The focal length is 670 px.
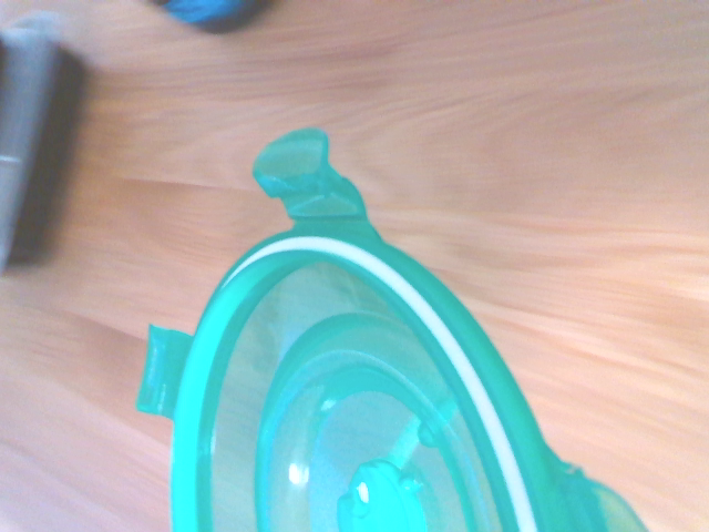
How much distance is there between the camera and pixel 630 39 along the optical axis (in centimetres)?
24.4

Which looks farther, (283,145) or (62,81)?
(62,81)

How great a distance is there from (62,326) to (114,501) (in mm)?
140

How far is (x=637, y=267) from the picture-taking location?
0.753 feet

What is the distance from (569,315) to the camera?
0.242 m

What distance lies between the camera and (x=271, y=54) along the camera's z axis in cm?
38.0

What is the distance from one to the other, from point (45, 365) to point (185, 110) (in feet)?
0.689

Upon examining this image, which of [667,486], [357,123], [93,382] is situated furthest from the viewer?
[93,382]

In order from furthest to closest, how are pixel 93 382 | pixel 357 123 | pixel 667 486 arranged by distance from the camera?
pixel 93 382
pixel 357 123
pixel 667 486

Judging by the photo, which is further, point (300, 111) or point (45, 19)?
point (45, 19)

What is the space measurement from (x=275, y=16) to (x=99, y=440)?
0.911ft

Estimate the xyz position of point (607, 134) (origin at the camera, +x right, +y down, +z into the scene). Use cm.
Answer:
(9.0, -4.5, 24.3)

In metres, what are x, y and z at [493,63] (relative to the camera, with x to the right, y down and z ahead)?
(0.057, -0.082, 0.281)

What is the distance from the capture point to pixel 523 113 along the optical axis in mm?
267

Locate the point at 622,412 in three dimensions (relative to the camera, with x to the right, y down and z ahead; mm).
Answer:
(89, 51, 226)

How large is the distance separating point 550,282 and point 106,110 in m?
0.376

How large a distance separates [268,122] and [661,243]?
0.221 m

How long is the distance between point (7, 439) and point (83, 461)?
110 millimetres

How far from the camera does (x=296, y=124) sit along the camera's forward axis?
0.355 m

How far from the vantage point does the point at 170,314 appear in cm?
39.8

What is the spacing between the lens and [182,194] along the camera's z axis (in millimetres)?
413

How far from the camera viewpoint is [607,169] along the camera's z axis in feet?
0.791

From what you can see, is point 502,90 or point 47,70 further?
point 47,70
